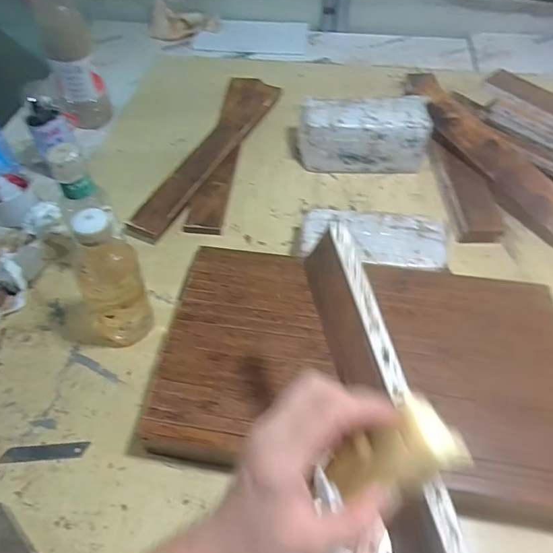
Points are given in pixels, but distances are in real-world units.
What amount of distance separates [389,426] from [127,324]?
395mm

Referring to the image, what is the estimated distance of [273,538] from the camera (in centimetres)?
25.0

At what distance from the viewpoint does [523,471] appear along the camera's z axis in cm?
45.4

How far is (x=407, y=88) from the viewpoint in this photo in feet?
3.211

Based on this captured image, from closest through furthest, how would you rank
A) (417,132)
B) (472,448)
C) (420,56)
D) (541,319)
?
1. (472,448)
2. (541,319)
3. (417,132)
4. (420,56)

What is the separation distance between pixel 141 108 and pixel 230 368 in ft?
2.204

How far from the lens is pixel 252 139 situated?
0.867 metres

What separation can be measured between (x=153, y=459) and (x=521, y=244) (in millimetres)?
619

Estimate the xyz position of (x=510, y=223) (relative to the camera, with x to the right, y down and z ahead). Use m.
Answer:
(0.379, -0.087, 0.758)

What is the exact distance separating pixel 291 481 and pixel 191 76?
0.953 m

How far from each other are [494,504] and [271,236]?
46.4 cm

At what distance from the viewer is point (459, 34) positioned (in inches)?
47.75

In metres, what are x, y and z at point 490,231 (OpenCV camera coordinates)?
(0.323, -0.069, 0.707)

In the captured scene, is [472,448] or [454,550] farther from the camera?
[472,448]

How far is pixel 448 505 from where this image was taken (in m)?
0.274

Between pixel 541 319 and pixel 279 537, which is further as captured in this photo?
pixel 541 319

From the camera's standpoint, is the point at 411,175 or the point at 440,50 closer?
the point at 411,175

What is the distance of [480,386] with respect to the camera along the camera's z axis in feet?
1.681

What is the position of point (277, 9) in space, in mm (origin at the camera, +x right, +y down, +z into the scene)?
(1, -715, 1215)

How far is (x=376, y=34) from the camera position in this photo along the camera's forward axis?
1203 millimetres

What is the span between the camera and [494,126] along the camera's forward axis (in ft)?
2.707

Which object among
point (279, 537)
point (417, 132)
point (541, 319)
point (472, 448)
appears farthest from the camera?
point (417, 132)

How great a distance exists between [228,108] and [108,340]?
0.557 meters
